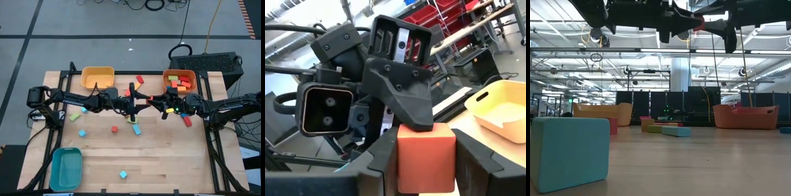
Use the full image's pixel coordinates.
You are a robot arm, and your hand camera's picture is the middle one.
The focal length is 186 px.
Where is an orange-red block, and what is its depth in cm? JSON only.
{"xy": [426, 157], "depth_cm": 9.5}
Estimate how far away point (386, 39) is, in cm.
16.2
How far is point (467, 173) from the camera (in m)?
0.080
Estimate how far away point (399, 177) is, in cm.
9.6
